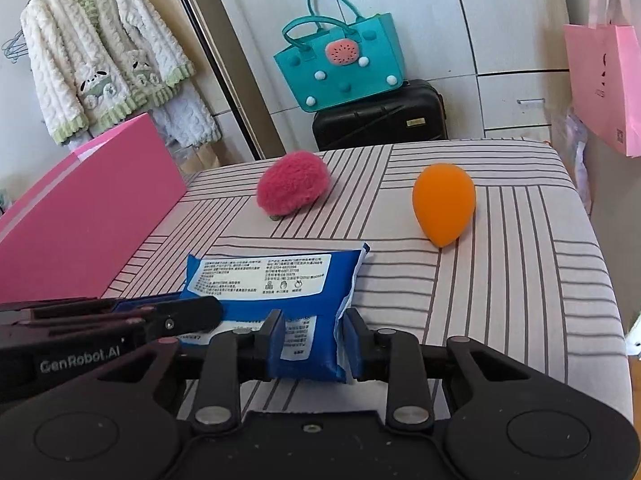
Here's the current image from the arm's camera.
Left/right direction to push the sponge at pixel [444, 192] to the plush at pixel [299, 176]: left.
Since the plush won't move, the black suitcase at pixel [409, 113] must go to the left in the image to meet it.
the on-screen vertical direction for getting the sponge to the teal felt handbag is up
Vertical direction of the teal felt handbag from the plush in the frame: up
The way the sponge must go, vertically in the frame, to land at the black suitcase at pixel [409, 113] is up.
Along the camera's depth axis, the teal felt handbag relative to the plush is farther.
